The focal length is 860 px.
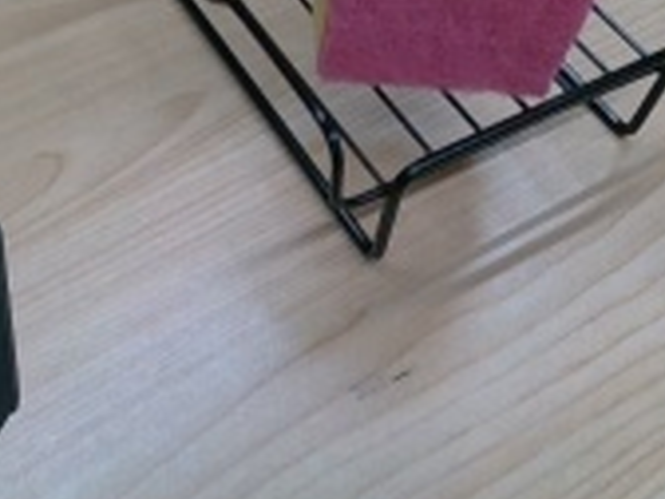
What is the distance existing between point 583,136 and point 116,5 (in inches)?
6.67

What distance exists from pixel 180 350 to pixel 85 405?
0.029 m

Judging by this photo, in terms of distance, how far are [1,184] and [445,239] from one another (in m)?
0.135

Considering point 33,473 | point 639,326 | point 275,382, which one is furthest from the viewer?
point 639,326

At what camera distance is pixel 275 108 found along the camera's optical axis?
0.928 ft

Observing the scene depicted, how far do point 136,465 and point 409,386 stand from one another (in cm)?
7.5

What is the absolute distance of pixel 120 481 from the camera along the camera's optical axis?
214 millimetres

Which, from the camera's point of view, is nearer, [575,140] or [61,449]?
[61,449]

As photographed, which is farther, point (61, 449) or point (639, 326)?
point (639, 326)

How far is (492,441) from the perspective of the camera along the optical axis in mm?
233

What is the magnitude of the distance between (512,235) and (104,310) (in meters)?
0.125

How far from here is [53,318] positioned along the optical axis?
9.19 inches

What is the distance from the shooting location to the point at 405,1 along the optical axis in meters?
0.219

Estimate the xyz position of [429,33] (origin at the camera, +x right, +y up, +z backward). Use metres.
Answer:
(0.026, 0.058, -0.229)

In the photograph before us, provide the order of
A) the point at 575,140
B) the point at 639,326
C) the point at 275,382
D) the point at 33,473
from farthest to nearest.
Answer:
the point at 575,140, the point at 639,326, the point at 275,382, the point at 33,473

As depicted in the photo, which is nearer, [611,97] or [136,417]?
[136,417]

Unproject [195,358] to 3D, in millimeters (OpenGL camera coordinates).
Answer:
(-37, -29, -233)

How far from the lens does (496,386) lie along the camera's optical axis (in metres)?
0.242

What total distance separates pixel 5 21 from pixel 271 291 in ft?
0.449

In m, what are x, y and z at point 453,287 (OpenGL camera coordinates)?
(0.035, -0.011, -0.256)

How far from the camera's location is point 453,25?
0.227 m

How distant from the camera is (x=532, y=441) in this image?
0.770 ft

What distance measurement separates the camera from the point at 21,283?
9.37 inches
